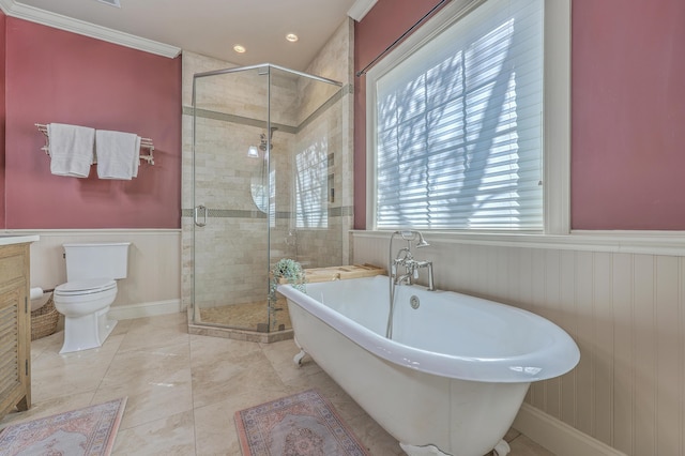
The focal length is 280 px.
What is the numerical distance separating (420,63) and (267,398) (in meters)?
2.32

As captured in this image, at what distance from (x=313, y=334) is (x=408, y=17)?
221 centimetres

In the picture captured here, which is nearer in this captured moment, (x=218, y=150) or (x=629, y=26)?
(x=629, y=26)

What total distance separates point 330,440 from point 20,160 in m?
3.32

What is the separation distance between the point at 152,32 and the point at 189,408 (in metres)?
3.25

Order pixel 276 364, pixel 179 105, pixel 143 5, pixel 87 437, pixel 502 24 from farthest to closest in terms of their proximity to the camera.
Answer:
1. pixel 179 105
2. pixel 143 5
3. pixel 276 364
4. pixel 502 24
5. pixel 87 437

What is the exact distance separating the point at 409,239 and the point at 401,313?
449 mm

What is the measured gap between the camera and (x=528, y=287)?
4.25 feet

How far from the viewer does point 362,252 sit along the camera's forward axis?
2430 millimetres

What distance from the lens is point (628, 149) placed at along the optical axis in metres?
1.04

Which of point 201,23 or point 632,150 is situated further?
point 201,23

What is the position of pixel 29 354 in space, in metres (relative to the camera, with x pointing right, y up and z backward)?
(-1.57, -0.63, -1.42)

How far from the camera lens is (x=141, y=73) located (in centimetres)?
289

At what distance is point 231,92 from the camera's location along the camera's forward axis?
2.91 meters

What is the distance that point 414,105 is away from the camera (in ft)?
6.68

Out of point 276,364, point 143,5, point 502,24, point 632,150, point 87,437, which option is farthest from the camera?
point 143,5

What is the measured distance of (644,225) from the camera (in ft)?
3.27

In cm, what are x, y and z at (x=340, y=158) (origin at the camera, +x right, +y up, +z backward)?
(-2, 66, -270)

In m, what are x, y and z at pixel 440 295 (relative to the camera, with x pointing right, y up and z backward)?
(0.52, -0.36, -1.50)

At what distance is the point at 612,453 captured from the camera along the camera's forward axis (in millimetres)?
1045

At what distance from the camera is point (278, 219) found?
2898 millimetres

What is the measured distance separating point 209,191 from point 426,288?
7.89 feet

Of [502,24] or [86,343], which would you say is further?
[86,343]
